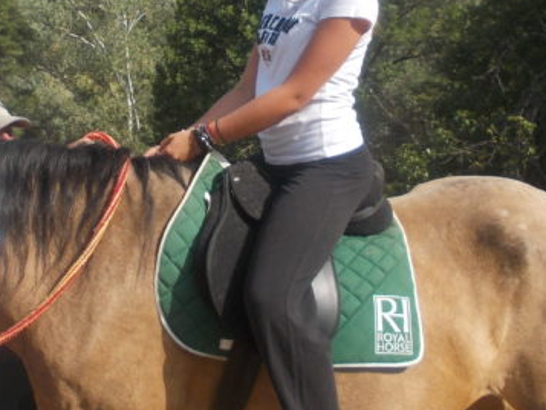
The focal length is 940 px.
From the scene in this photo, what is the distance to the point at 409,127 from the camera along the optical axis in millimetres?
16200

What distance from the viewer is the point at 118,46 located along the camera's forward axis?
35.6 metres

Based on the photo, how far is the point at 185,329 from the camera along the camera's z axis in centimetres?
290

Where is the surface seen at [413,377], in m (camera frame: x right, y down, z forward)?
(0.45, 0.55, 3.19)

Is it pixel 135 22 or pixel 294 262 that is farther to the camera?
pixel 135 22

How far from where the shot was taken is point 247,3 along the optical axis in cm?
2426

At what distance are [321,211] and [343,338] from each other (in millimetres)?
452

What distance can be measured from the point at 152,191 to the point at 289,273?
0.54m

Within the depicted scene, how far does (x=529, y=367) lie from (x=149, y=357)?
130 cm

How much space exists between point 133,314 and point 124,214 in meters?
0.32

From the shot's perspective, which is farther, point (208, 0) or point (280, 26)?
point (208, 0)

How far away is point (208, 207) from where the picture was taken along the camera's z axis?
3006mm

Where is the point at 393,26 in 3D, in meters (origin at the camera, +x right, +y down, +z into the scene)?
(2.96, -4.39, 23.17)

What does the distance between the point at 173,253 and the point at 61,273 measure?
0.35 m

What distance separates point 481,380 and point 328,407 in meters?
0.66

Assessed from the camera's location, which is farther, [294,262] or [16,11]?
[16,11]

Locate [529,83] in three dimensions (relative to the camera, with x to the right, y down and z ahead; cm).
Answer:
(308, -148, 1159)

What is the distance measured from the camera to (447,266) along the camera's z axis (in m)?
3.29

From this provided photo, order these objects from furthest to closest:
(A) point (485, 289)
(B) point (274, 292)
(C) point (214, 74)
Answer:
1. (C) point (214, 74)
2. (A) point (485, 289)
3. (B) point (274, 292)

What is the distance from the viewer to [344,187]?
2.93m

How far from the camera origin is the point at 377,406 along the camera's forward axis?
316 cm

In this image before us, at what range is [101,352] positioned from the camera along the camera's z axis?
2.83m

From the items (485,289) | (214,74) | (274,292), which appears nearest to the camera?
(274,292)
